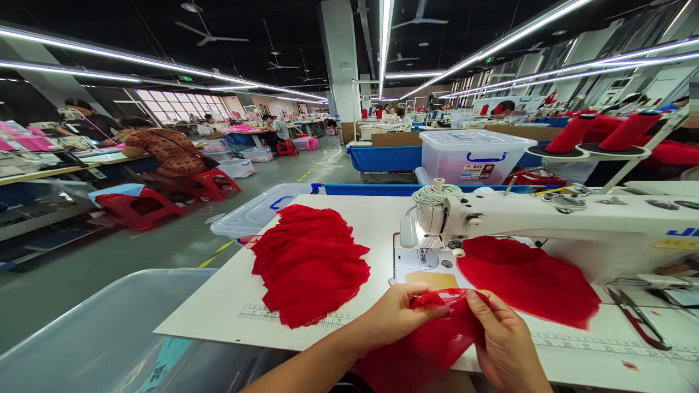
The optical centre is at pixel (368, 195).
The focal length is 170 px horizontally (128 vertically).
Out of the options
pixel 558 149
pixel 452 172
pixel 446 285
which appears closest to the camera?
pixel 446 285

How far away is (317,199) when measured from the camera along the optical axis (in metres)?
0.68

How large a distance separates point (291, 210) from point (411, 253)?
1.087ft

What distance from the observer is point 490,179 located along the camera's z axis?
95.0 cm

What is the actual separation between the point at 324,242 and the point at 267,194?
2.807ft

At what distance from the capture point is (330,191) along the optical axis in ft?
2.91

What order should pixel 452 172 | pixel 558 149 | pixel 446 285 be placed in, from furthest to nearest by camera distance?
pixel 452 172 > pixel 558 149 > pixel 446 285

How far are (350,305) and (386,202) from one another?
0.41 m

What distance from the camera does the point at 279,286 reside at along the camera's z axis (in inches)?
12.57

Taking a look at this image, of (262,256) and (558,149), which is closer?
(262,256)

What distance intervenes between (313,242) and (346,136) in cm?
704.8

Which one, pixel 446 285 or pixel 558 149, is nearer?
pixel 446 285

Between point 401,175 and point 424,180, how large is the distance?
1291 mm

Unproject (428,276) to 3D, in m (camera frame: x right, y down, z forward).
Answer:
(0.124, 0.222, 0.359)

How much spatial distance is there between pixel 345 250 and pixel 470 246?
0.976ft

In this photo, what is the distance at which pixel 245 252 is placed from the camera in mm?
411

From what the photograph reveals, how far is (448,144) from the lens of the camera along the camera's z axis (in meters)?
0.87

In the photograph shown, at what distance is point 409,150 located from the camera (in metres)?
1.95

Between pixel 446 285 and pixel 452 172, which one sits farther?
pixel 452 172

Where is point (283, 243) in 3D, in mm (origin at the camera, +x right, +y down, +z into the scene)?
(-181, 136, 368)

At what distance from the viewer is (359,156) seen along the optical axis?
5.717 ft

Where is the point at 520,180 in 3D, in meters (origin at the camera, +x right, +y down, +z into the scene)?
(1.641, -0.209, 1.874)

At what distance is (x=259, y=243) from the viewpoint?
39.0 cm
